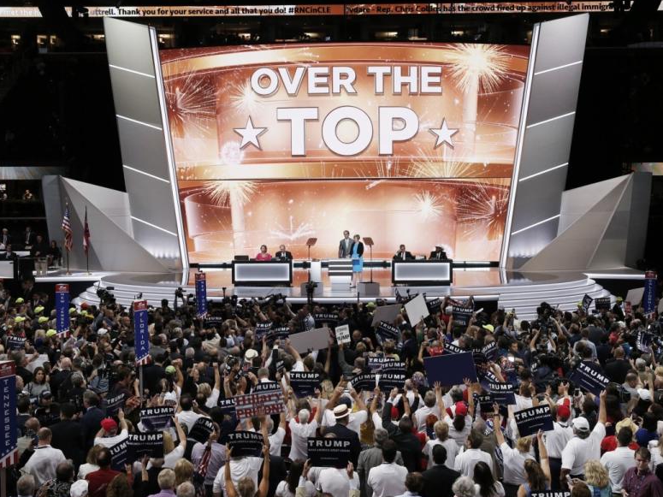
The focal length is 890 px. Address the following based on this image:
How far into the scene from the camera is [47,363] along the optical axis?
12.6m

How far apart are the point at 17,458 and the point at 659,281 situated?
2384 cm

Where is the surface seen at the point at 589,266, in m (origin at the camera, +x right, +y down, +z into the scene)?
(8.71, 0.61, 29.93)

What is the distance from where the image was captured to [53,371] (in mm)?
12200

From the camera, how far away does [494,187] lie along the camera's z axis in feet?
101

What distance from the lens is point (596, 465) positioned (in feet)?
23.8

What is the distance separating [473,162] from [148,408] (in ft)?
73.5

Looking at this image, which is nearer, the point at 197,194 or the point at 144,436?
the point at 144,436

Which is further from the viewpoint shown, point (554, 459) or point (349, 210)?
point (349, 210)

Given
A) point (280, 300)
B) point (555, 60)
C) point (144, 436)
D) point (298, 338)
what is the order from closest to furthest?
point (144, 436) < point (298, 338) < point (280, 300) < point (555, 60)

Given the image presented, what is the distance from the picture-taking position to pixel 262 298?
905 inches

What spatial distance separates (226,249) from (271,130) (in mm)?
4624

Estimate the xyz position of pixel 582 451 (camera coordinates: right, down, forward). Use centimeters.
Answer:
(239, 193, 844)

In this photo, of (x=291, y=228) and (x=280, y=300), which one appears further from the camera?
(x=291, y=228)

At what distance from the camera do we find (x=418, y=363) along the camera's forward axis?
13.2 metres

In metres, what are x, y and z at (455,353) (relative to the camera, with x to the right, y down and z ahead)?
(1.42, 1.20, 10.14)

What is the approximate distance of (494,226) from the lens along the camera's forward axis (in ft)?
102

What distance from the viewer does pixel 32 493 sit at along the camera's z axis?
7559 millimetres

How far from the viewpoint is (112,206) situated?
30449 mm

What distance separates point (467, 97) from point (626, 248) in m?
7.37

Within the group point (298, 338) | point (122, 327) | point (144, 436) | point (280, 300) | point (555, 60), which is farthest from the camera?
point (555, 60)

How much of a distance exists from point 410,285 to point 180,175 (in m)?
9.10

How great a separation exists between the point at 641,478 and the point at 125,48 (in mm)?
25030
